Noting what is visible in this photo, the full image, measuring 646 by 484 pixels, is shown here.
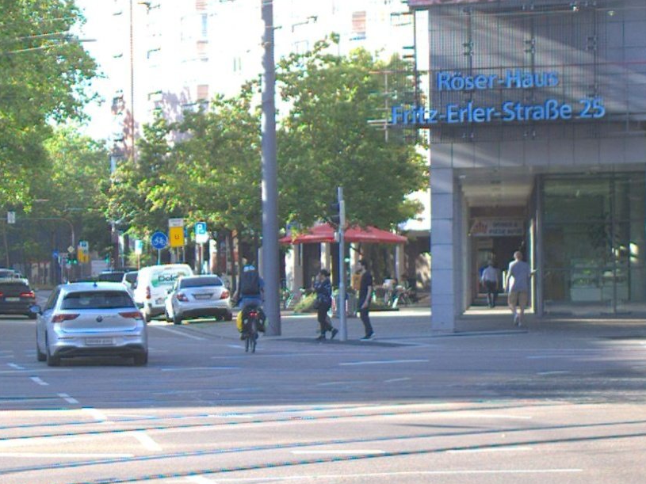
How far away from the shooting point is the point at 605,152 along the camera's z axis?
210ft

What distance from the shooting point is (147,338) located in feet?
150

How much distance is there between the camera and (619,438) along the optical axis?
82.8ft

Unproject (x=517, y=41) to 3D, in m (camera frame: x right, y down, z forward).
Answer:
(4.59, -4.70, 64.67)

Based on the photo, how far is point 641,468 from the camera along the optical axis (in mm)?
20714

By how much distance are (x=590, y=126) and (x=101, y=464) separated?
4275 cm

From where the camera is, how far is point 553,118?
63.3 meters

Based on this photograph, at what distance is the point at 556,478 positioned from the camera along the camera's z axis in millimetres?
19990

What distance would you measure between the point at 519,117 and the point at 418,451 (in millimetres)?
40147

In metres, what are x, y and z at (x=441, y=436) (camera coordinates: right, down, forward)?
(1.13, 1.82, 25.77)

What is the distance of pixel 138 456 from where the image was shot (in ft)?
75.4

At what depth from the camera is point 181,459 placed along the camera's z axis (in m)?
22.5

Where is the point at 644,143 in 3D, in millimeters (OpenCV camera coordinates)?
(7427, -2252, 63595)

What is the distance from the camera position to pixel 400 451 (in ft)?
77.2
